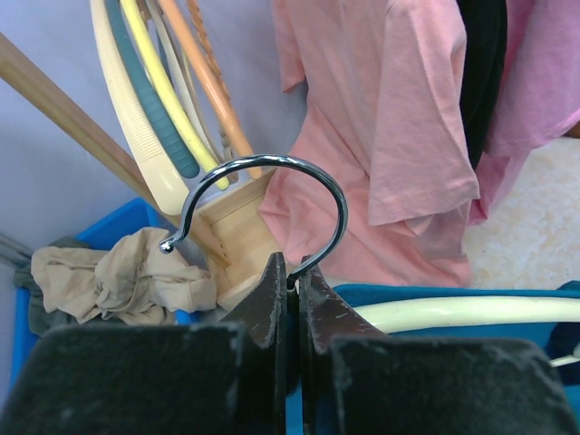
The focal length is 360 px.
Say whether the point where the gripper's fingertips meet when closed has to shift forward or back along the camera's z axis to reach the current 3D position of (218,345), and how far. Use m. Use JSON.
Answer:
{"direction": "back", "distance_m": 0.116}

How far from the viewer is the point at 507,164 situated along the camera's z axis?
49.5cm

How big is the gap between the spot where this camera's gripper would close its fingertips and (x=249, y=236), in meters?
0.587

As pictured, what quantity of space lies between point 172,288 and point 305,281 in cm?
47.5

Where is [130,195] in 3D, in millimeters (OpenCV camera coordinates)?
(-345, -48, 737)

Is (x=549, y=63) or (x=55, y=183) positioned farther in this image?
(x=55, y=183)

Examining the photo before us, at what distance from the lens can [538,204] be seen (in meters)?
0.570

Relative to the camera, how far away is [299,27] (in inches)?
20.01

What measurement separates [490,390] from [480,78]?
34.4 centimetres

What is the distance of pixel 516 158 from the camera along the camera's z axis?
1.623ft

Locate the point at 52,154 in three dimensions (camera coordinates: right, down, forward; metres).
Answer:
(-0.434, -0.114, 0.627)

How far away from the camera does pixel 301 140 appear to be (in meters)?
0.733

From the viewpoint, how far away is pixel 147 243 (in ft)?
1.938

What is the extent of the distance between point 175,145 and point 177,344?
0.774ft

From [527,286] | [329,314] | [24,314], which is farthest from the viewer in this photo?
[24,314]

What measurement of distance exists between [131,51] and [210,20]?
409mm

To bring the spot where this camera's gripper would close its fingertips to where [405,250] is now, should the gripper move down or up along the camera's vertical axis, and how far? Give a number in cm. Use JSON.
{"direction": "down", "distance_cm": 3.2}

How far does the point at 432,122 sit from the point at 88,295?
628 mm

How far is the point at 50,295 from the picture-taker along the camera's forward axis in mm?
651

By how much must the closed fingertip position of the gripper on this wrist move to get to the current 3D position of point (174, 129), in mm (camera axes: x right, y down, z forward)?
(-84, -81, 96)

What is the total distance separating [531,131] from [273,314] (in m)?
0.430

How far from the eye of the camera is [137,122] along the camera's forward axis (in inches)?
9.65

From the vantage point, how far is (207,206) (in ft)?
2.481

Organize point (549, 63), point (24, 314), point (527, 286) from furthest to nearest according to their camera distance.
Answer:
point (24, 314)
point (527, 286)
point (549, 63)

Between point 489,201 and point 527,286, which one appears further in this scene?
point 489,201

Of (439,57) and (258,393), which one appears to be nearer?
(258,393)

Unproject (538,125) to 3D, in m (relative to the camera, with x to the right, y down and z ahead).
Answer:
(0.271, -0.103, 0.388)
